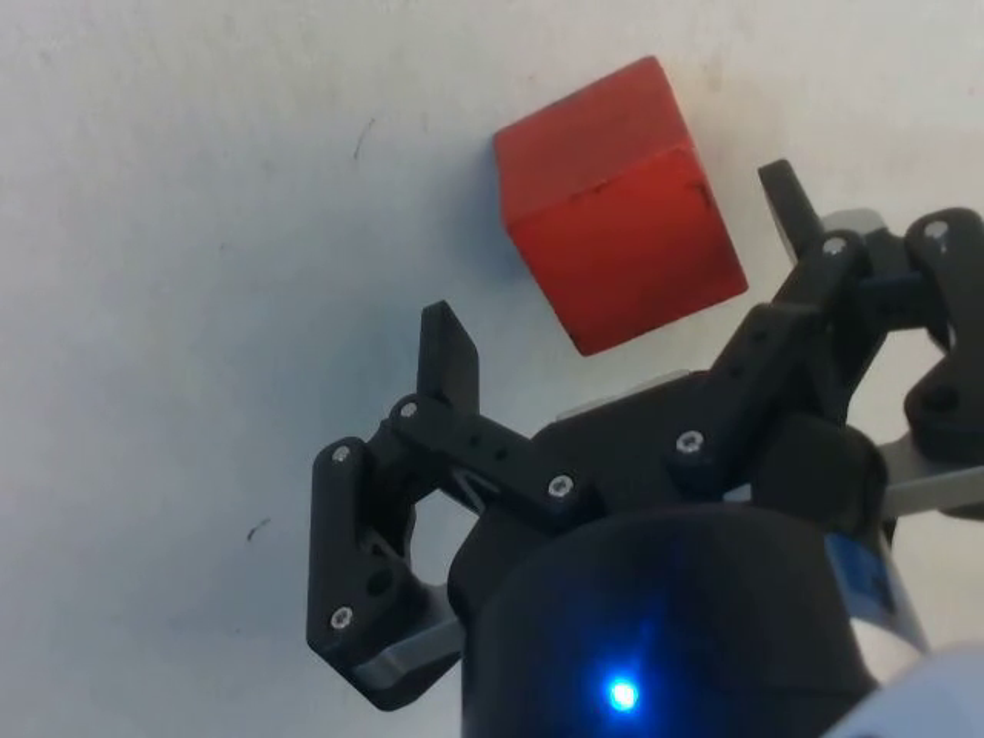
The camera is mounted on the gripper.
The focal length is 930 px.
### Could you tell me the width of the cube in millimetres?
Approximately 47 millimetres

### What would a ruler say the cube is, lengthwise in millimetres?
Approximately 68 millimetres

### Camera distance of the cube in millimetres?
Approximately 222 millimetres

